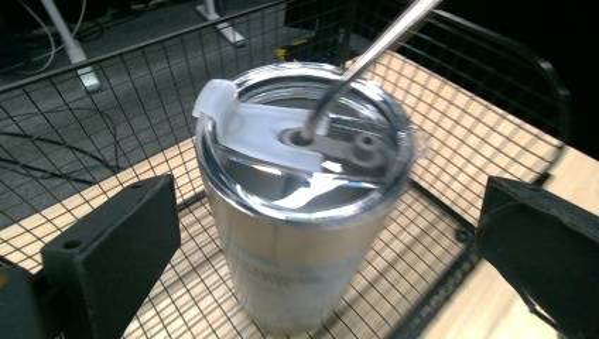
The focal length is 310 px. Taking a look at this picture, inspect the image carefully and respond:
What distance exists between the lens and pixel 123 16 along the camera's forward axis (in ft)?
5.877

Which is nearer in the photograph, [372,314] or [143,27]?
[372,314]

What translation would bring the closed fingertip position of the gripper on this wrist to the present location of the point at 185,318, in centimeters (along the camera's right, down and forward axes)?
(-9.8, 10.8, 12.4)

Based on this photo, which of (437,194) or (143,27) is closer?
(437,194)

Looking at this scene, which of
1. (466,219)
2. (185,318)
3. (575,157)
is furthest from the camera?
(575,157)

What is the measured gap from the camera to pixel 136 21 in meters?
1.757

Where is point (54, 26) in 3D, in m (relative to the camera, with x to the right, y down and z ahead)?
(-1.233, -0.723, 1.530)

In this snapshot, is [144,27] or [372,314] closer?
[372,314]

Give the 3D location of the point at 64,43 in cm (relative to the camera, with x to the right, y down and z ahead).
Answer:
(-111.9, -60.3, 144.5)

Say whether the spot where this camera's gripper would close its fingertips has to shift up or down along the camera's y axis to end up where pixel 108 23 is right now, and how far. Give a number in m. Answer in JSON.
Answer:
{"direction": "up", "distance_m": 0.841}

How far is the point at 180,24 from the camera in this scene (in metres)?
1.765

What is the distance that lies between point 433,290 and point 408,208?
3.28 inches

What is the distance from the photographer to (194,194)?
0.325 m

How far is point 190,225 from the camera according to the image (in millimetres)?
298

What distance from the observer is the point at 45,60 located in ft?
4.777

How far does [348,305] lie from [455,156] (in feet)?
0.756

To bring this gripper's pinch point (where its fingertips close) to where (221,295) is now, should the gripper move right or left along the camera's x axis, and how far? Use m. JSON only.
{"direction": "left", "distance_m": 0.074}

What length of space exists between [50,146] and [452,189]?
4.571 feet

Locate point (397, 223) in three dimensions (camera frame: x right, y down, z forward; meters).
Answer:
(0.095, 0.053, 0.298)

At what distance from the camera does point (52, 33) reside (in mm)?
1538

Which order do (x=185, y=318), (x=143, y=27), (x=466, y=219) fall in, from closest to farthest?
(x=185, y=318) → (x=466, y=219) → (x=143, y=27)

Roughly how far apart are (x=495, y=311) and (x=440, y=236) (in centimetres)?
7.2

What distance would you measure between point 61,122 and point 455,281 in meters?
1.498

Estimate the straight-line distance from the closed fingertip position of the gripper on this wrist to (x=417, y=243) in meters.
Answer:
0.206

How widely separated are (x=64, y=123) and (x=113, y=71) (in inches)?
15.13

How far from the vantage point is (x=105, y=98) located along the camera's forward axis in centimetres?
135.1

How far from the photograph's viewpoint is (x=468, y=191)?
325 millimetres
